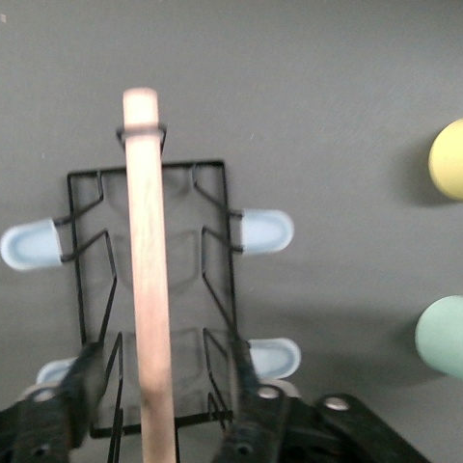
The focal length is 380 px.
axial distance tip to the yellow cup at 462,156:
15.3cm
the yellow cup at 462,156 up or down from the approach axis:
Up
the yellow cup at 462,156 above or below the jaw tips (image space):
Above
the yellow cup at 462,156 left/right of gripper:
Right
